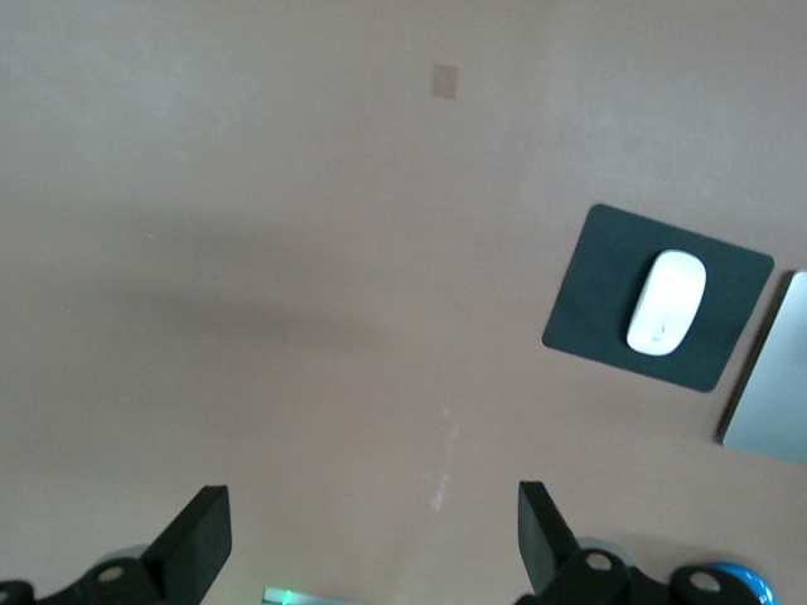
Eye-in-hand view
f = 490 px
required lateral move for the mouse = right
Up or down in image to aim the fingers at the mouse = up
fingertips to the mouse along approach axis = 13.5 inches
